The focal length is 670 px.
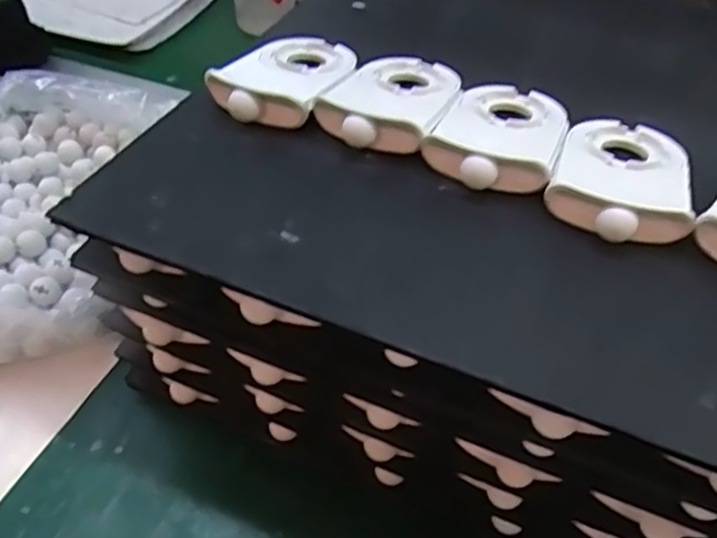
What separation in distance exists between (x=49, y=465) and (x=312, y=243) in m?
0.195

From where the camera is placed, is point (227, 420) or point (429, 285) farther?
point (227, 420)

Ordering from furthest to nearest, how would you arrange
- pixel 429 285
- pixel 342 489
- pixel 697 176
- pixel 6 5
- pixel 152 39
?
pixel 152 39
pixel 6 5
pixel 342 489
pixel 697 176
pixel 429 285

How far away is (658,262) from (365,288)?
0.119 metres

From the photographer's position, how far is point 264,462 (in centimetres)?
34.8

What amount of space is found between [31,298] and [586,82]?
0.330 metres

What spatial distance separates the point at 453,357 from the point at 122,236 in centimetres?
14.3

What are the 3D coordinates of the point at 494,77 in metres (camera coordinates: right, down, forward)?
(0.073, -0.103, 0.361)

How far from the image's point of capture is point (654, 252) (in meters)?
0.272

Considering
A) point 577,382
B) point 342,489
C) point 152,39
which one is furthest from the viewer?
point 152,39

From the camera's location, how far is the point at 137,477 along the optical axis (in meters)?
0.345

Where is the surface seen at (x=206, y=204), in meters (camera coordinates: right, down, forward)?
(-0.065, -0.028, 0.288)

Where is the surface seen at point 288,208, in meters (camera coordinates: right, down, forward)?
(-0.030, -0.026, 0.286)

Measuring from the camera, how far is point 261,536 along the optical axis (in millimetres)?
326

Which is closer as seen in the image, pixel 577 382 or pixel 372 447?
pixel 577 382

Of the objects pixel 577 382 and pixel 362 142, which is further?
pixel 362 142

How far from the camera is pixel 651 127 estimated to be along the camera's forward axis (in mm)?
329

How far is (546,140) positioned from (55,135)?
35.2cm

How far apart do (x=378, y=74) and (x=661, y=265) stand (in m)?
0.176

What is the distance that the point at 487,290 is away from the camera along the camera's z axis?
0.821 feet

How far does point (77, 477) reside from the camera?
13.51 inches

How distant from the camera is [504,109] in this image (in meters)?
0.338

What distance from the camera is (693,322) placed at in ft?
0.809
